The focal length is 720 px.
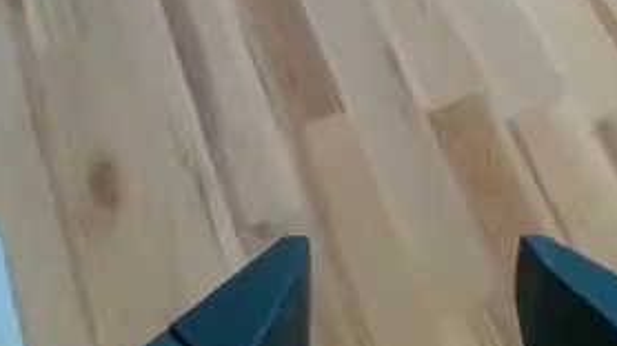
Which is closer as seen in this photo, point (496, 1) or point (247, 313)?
point (247, 313)

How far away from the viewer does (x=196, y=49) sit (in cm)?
47.4

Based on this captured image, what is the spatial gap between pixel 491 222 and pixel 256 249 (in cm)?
13.8

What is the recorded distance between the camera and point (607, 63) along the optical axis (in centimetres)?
44.7

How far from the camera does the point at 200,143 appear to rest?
0.450 m

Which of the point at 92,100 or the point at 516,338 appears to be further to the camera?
the point at 92,100

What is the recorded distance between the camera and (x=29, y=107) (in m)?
0.468

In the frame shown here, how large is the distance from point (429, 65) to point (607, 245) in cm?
15.4

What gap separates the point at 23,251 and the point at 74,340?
0.208 feet

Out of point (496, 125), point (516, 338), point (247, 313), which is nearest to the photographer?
point (247, 313)

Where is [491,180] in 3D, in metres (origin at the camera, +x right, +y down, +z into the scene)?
(0.111, 0.004, 0.426)

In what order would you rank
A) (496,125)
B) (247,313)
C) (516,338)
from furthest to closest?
(496,125), (516,338), (247,313)

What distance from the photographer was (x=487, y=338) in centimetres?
39.3

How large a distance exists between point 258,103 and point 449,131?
4.77 inches

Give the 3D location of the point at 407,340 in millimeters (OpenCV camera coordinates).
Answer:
(55, 92, 397)

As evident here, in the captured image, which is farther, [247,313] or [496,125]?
[496,125]

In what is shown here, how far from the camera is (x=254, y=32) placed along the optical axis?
1.562ft

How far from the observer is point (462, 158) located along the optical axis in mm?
432

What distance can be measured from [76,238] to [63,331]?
0.054m

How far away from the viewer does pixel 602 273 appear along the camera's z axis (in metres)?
0.088

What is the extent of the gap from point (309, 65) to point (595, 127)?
184mm

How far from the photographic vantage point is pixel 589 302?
0.080m

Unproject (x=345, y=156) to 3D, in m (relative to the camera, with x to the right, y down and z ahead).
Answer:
(0.023, -0.011, 0.439)
